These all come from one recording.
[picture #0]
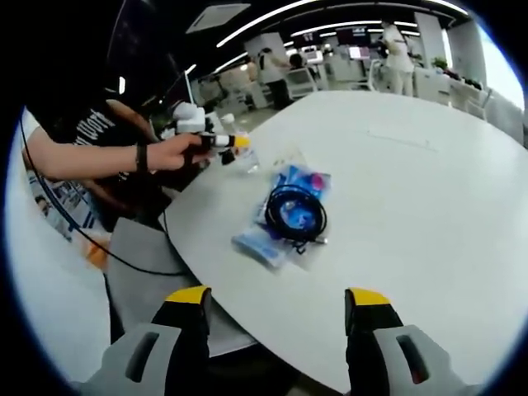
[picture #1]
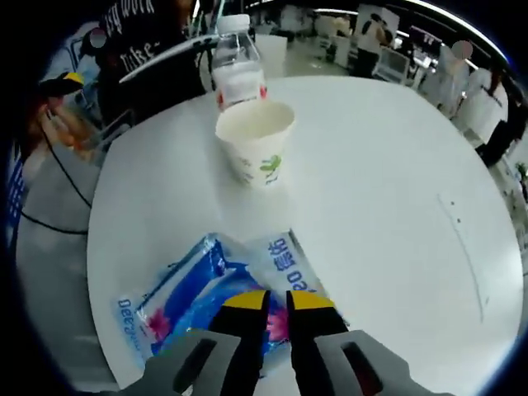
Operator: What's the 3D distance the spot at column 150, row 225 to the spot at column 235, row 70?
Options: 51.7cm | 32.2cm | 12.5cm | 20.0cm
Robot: 20.0cm
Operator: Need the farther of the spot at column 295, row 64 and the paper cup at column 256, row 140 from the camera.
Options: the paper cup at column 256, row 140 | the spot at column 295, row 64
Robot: the spot at column 295, row 64
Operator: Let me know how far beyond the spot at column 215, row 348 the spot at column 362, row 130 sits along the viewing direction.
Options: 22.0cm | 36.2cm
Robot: 22.0cm
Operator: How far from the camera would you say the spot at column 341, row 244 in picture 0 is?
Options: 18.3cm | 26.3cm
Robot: 26.3cm
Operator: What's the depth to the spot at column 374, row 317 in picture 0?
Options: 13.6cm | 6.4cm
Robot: 6.4cm
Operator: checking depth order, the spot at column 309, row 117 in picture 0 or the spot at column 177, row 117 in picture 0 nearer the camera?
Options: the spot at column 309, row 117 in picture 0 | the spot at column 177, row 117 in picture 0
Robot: the spot at column 177, row 117 in picture 0
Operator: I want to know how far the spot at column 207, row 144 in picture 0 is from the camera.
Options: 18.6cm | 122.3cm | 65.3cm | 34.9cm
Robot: 34.9cm
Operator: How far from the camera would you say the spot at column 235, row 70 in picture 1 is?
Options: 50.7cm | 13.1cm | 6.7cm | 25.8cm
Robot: 13.1cm
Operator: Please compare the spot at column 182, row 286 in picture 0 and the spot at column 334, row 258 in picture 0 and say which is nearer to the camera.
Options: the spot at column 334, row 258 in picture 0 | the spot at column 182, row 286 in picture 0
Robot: the spot at column 334, row 258 in picture 0
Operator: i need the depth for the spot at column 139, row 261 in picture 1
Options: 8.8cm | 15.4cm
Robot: 15.4cm
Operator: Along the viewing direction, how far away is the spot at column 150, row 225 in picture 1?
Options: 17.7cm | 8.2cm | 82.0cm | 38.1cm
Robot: 17.7cm
